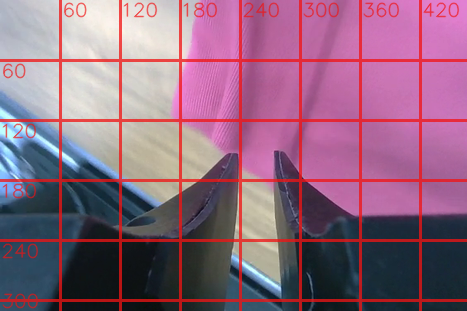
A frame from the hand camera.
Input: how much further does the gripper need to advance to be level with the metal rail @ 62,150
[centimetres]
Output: 11.7 centimeters.
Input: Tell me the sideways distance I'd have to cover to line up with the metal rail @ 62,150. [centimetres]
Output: 21.4 centimeters left.
